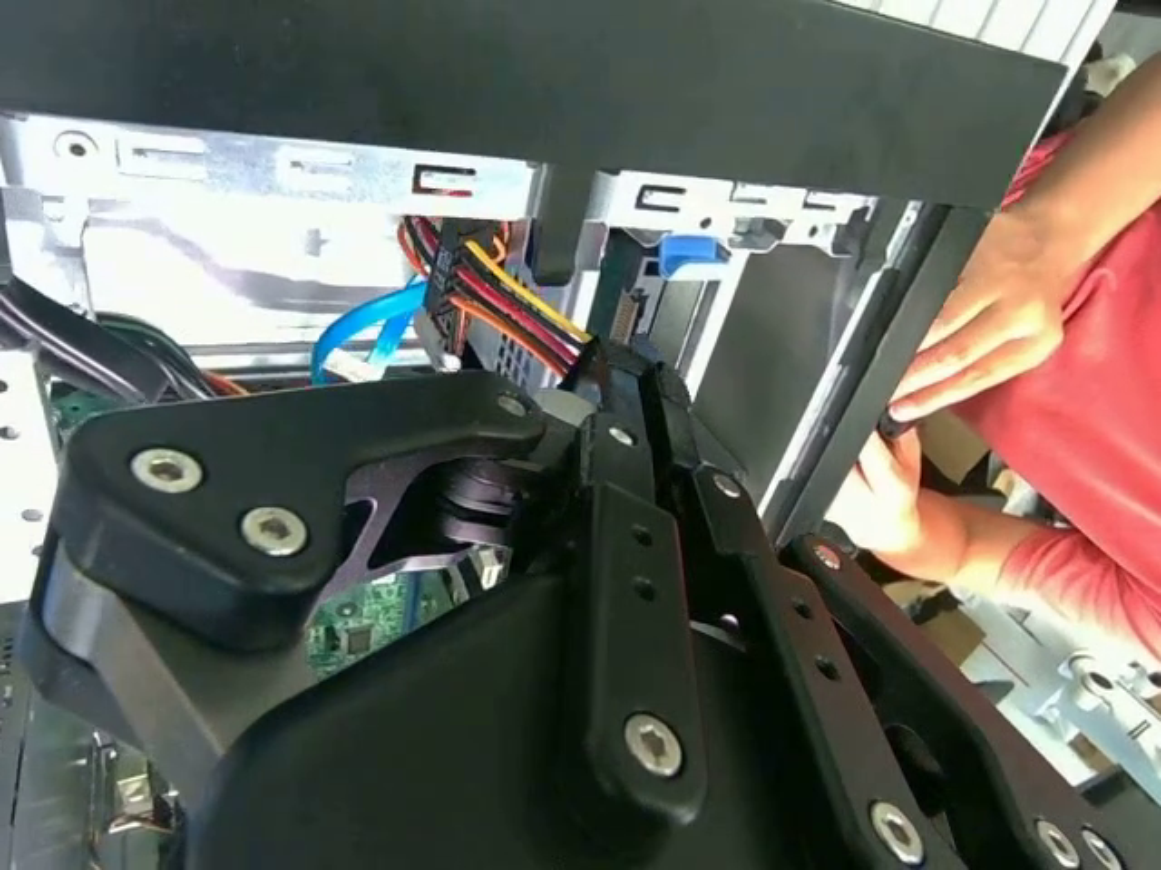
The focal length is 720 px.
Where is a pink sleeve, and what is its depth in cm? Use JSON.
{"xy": [1058, 566], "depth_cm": 70.5}
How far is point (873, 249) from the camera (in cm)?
18.7
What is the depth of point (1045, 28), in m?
0.396
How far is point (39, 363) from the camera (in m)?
0.127
